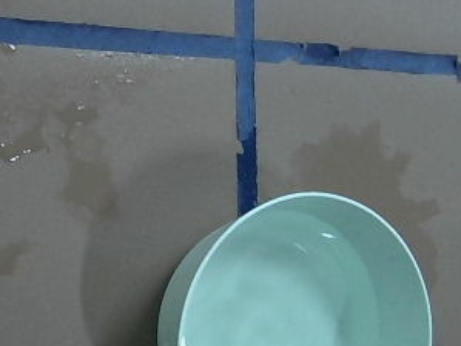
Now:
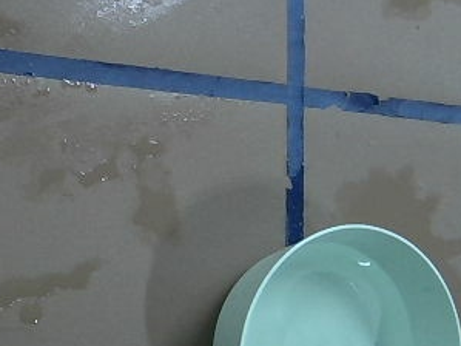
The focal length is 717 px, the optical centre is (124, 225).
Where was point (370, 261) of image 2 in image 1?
[330, 230]
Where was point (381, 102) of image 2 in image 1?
[342, 53]
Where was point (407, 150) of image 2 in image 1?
[373, 105]
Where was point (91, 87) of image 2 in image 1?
[9, 48]
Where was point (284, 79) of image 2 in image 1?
[231, 31]
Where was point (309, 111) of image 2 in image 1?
[260, 67]
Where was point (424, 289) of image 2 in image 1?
[389, 259]
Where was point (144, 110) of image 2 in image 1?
[71, 72]
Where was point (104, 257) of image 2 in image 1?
[31, 238]
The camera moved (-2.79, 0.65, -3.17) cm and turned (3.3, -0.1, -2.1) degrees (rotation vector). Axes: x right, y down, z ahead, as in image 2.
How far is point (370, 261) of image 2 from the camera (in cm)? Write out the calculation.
Same point in image 1: (330, 230)
Lens distortion: small
With the camera's turn undone = (330, 230) rotated by (-3.3, 0.1, 2.1) degrees = (331, 279)
Disparity in x = 331 - 370 = -39 px
Pixels from centre = 331 - 124 = 207 px
Depth = (focal length · move right - pixels from centre · move ahead) / disparity = (717 · (-2.79) - 207 · (-3.17)) / (-39) = (-2000.43 - (-656.19)) / (-39) = -1344.24 / (-39) = 34.5 cm
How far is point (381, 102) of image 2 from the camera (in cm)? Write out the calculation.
Same point in image 1: (342, 53)
Lens distortion: small
With the camera's turn undone = (342, 53) rotated by (-3.3, 0.1, 2.1) degrees = (346, 104)
Disparity in x = 346 - 381 = -35 px
Pixels from centre = 346 - 124 = 222 px
Depth = (focal length · move right - pixels from centre · move ahead) / disparity = (717 · (-2.79) - 222 · (-3.17)) / (-35) = (-2000.43 - (-703.74)) / (-35) = -1296.69 / (-35) = 37.0 cm
